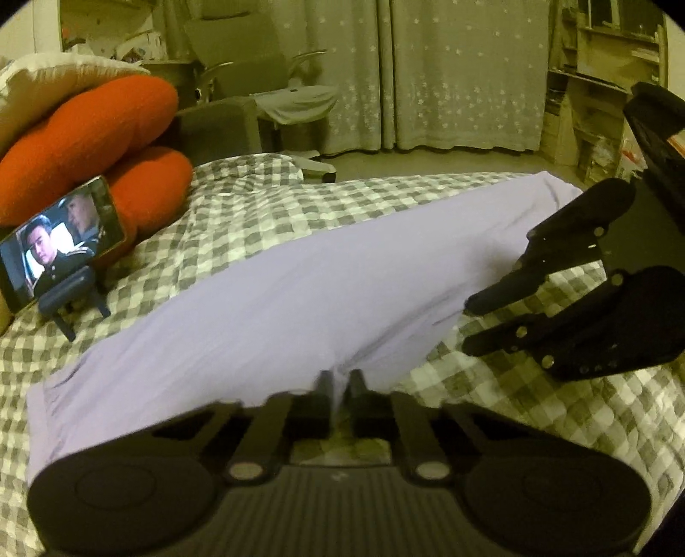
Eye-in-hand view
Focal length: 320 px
- Work out how far the small stand at (68,293) is from the camera's viewpoint. (Unit: inches)
= 8.9
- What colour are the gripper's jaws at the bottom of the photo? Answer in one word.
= Black
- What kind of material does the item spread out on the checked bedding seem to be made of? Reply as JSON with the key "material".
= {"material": "fabric"}
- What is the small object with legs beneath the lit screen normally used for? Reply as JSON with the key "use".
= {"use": "holding a phone upright"}
